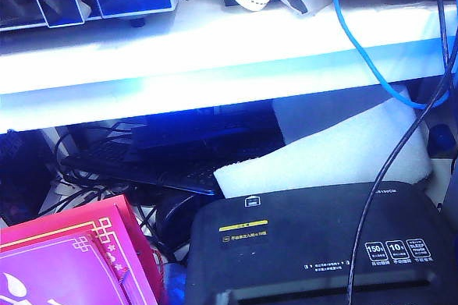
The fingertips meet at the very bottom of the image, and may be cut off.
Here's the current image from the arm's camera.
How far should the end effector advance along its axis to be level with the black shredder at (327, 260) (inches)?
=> 9.3
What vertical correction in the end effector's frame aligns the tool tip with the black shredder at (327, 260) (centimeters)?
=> down: 24.3
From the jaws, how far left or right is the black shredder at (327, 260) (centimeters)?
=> right: 9.1
